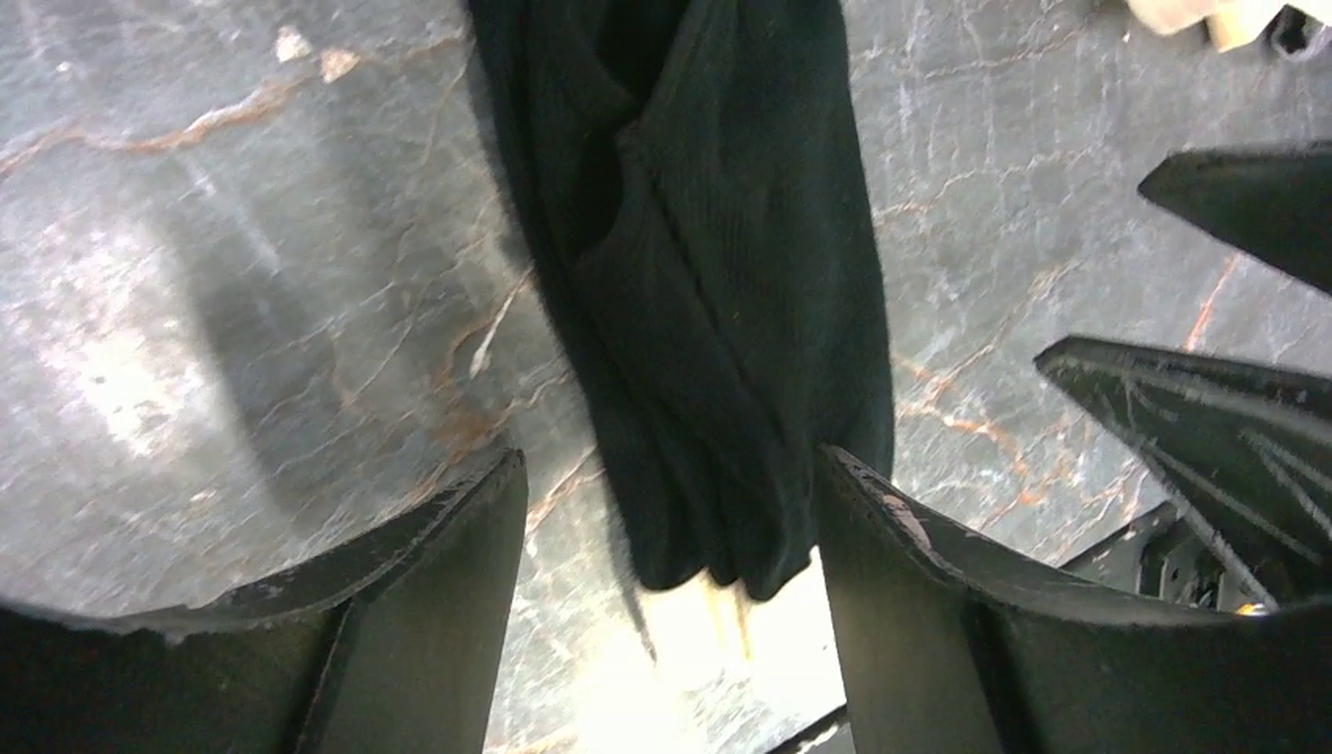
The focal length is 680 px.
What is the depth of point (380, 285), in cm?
13.1
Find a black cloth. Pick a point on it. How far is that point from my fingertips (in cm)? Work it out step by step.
Where the fingertips would meet: at (667, 464), depth ~ 14.9 cm
Black cloth: at (673, 101), depth ~ 12.3 cm
Forward = object depth - fingertip depth = 12.3 - 14.9 = -2.6 cm
Right of the fingertips ~ 0.1 cm
Down from the fingertips ~ -6.9 cm
Total distance = sqrt(forward**2 + right**2 + down**2) = sqrt((-2.6)**2 + 0.1**2 + (-6.9)**2) = 7.4 cm
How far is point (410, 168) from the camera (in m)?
0.129
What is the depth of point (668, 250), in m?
0.132
